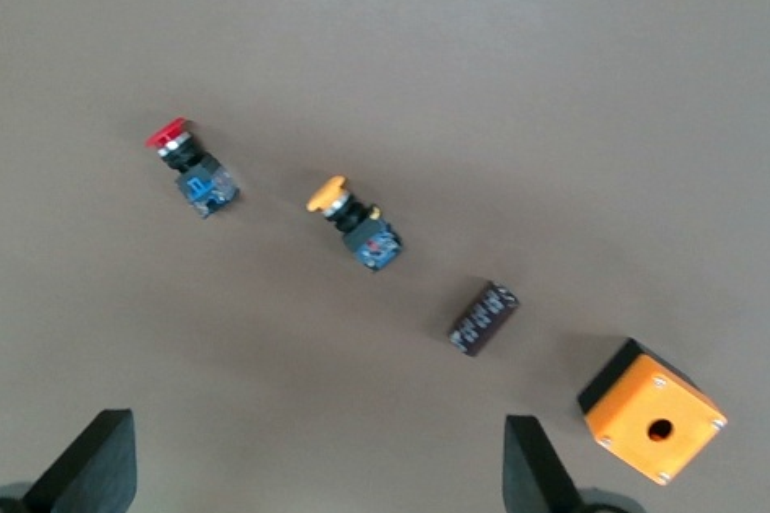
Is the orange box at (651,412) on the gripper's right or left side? right
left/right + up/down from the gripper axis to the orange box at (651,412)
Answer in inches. right: 9.5 inches / down: 5.8 inches
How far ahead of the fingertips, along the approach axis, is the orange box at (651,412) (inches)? roughly 12.5 inches
